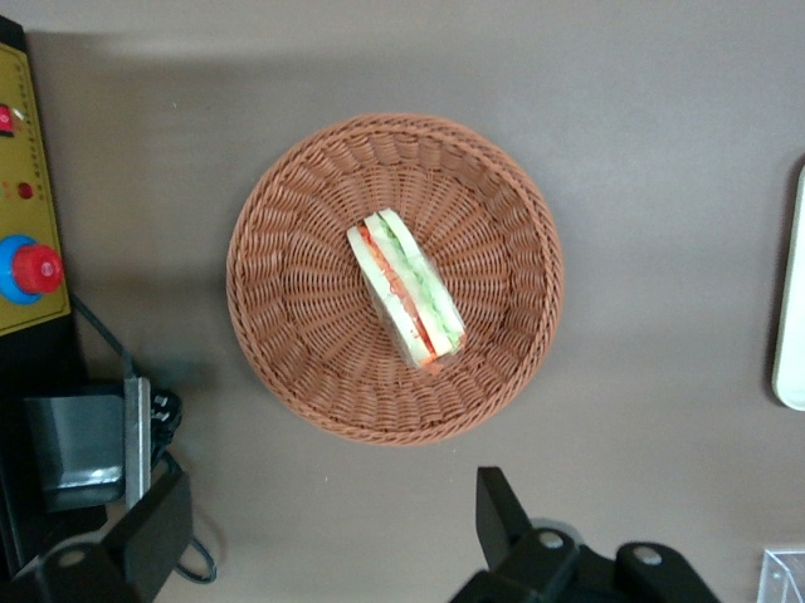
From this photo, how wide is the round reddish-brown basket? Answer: Roughly 290 millimeters.
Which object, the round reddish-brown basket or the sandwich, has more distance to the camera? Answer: The round reddish-brown basket.
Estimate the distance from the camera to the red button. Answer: Roughly 385 millimeters.
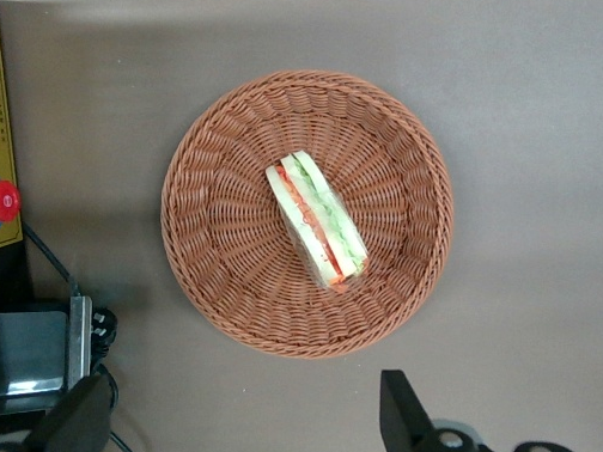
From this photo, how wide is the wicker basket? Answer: Roughly 291 millimeters.
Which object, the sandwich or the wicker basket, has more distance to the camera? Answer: The wicker basket.
